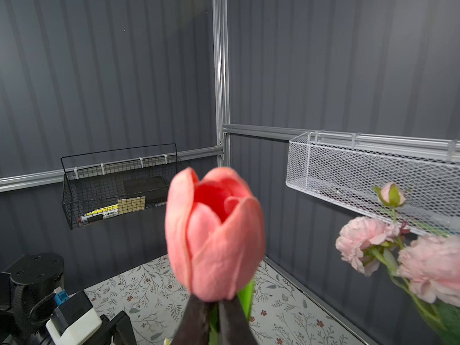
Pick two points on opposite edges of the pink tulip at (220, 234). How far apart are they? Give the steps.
Real span ~ 3.7 cm
Edge pixels: (165, 235), (264, 234)
Span in pixels = sqrt((264 - 165)**2 + (235 - 234)**2) = 99 px
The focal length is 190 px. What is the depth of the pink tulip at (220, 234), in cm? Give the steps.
Distance = focal length * real span / span in pixels = 190 * 3.7 / 99 = 7.1 cm
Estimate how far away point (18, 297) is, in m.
0.239
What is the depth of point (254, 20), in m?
0.634
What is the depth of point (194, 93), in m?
0.775
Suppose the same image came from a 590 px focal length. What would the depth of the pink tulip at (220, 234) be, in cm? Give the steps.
Distance = focal length * real span / span in pixels = 590 * 3.7 / 99 = 22.1 cm
